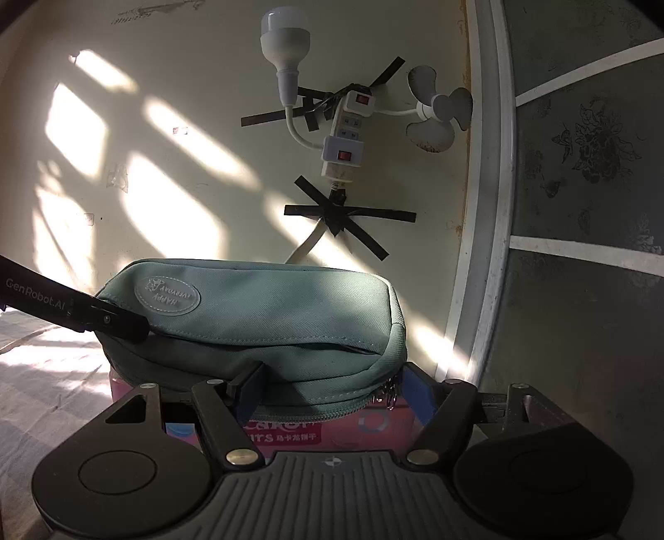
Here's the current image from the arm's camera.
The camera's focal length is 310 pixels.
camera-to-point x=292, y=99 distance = 40 centimeters
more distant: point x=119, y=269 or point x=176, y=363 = Point x=119, y=269
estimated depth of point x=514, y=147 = 46 centimeters
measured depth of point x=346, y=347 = 13 centimeters
